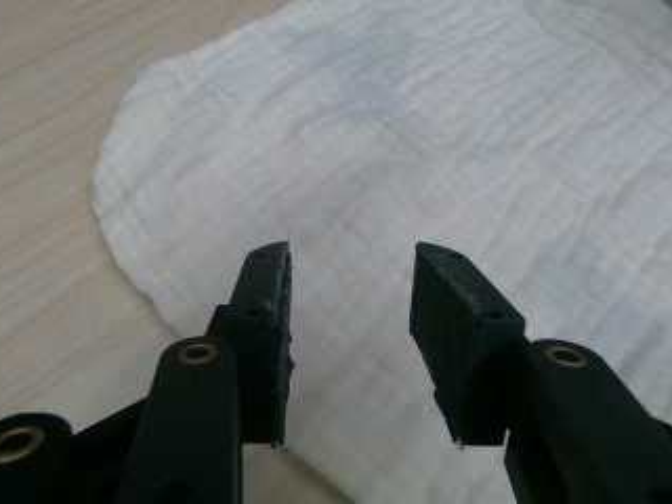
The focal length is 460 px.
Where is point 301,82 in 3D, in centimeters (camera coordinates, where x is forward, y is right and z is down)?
(21.2, -1.6, -7.9)

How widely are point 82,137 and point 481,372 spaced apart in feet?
0.60

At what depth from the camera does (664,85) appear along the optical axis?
22.9cm

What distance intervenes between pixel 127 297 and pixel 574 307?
0.518 ft

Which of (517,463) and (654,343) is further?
(654,343)

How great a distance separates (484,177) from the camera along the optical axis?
0.19m

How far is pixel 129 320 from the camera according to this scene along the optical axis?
151 mm

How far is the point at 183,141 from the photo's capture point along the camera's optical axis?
0.19 meters

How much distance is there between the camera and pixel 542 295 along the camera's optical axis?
0.17 metres

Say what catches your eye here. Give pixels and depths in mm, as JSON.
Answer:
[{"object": "cloth", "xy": [456, 137], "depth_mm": 202}]

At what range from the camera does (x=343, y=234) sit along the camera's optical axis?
0.569 ft

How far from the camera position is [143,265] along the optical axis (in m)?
0.16

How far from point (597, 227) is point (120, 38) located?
0.23m

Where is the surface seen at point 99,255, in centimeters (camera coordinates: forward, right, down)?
(16.1, -8.6, 0.1)

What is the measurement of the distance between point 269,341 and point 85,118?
0.556 feet

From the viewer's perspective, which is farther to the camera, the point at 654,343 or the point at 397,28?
the point at 397,28

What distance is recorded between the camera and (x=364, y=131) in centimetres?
19.9

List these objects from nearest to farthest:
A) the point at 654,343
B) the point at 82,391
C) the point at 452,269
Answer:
the point at 452,269
the point at 82,391
the point at 654,343
